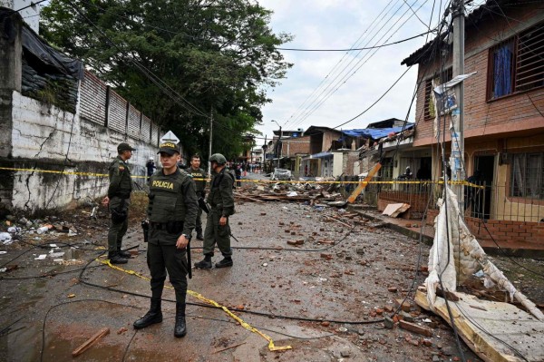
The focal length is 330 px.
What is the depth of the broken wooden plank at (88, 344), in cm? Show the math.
Opposite edges: (72, 355), (108, 328)
True span ~ 41.3 cm
Span in pixels = sqrt((108 - 72)**2 + (355 - 328)**2) = 45 px
Depth = focal length * true span / span in pixels = 330 * 41.3 / 45 = 302.9 cm
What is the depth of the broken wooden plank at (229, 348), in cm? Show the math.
Opposite edges: (213, 352), (245, 342)
True span ~ 30.8 cm
Span in pixels = sqrt((245 - 213)**2 + (352 - 342)**2) = 34 px
Depth = focal length * true span / span in pixels = 330 * 30.8 / 34 = 298.9 cm
